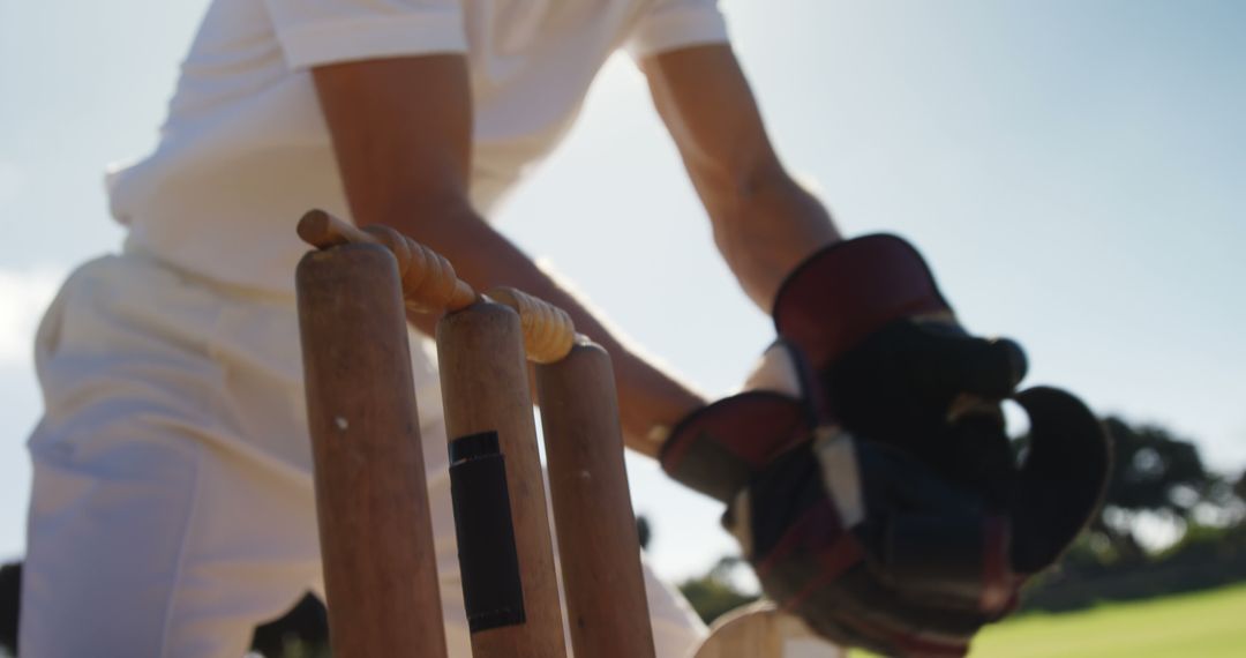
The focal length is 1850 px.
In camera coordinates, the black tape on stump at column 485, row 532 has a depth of 79.4 centimetres.
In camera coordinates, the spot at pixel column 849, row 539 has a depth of 83.9 centimetres.
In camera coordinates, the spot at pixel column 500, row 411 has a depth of 82.0 centimetres.
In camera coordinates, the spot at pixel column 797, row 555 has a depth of 84.6 centimetres.
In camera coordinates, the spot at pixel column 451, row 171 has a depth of 106.6 centimetres.
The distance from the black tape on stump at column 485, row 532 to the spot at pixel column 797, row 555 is 14.9 centimetres.
